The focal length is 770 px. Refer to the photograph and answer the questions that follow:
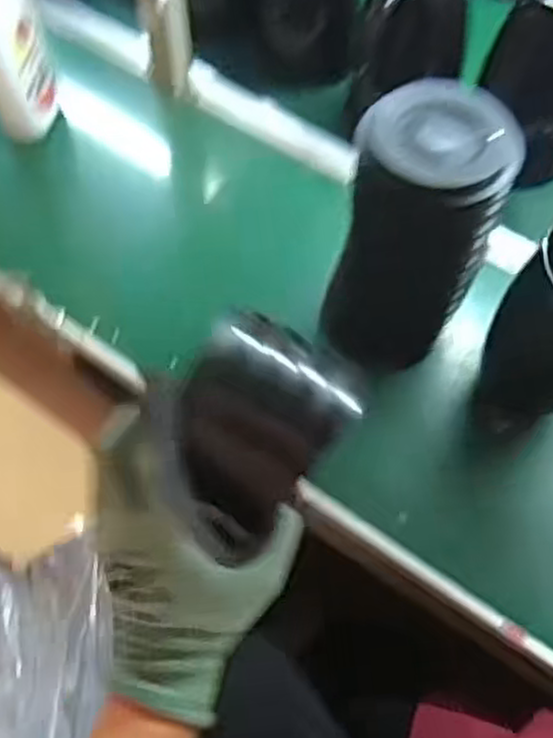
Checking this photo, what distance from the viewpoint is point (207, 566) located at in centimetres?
39.4

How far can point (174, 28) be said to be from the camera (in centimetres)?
87.0

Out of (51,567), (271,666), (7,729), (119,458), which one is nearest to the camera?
(119,458)

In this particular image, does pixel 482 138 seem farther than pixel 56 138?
No

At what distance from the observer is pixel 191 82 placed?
3.067ft

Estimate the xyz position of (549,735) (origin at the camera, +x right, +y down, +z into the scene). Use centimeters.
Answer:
(21.5, 28.8, 59.5)

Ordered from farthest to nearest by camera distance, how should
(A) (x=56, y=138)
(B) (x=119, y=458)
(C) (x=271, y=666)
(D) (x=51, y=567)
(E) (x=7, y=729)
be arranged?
(A) (x=56, y=138)
(D) (x=51, y=567)
(E) (x=7, y=729)
(C) (x=271, y=666)
(B) (x=119, y=458)

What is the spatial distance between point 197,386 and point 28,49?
604 millimetres

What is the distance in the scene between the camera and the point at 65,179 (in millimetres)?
989

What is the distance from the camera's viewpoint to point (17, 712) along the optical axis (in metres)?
0.627

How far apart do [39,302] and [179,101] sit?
1.069 feet

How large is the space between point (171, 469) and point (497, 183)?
0.367 metres

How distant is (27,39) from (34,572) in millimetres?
555

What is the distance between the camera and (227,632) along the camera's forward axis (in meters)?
0.409

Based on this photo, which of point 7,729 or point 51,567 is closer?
point 7,729

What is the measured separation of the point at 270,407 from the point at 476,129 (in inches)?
12.62

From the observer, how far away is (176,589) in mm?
390

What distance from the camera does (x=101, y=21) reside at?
98.3cm

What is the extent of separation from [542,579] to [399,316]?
28.4 cm

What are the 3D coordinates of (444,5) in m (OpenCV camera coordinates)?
(0.176, -0.380, 0.802)

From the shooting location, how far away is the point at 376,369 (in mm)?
784

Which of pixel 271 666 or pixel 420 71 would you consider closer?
pixel 271 666

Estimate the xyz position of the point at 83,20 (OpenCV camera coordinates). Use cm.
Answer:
(-24.4, -44.2, 98.0)
